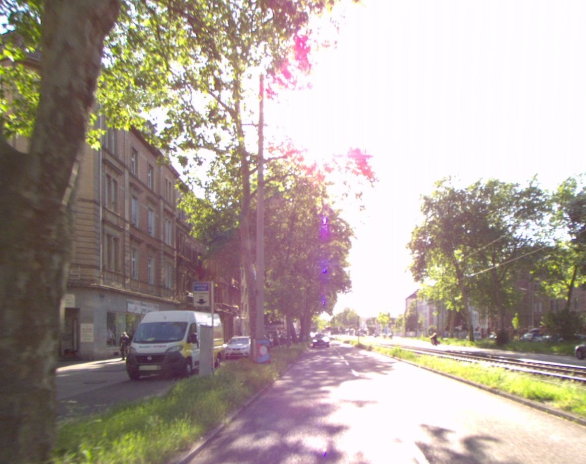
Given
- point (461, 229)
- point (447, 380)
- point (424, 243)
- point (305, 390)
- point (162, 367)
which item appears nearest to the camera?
point (305, 390)

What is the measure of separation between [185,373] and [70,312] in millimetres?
14132

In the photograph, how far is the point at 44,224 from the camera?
389 cm

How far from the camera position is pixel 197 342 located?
15.7 metres

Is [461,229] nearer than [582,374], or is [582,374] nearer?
[582,374]

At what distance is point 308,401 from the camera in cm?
1047

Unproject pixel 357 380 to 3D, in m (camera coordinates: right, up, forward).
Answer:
(2.14, -4.87, 14.44)

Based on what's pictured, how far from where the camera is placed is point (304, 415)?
8716mm

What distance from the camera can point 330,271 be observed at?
3007 inches

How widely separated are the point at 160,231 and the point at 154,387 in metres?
25.6

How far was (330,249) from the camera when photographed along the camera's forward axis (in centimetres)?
5426

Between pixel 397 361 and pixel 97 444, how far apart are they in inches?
756

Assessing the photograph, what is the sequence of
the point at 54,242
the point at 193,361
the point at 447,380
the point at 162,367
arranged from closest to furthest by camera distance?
the point at 54,242 → the point at 447,380 → the point at 162,367 → the point at 193,361

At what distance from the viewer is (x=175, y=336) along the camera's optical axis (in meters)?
16.9

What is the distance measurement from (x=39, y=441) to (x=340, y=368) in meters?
16.7

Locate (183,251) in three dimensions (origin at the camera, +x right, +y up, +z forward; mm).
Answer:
(-10035, -2087, 43986)

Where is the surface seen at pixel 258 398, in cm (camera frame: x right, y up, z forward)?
(-85, -407, 1080)

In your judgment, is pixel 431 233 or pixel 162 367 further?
pixel 431 233

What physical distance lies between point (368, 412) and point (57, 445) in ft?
19.7

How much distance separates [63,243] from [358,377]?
12.8 meters

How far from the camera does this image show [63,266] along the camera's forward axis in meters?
4.40

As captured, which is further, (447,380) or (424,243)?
(424,243)

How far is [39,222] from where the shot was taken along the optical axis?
12.7 feet
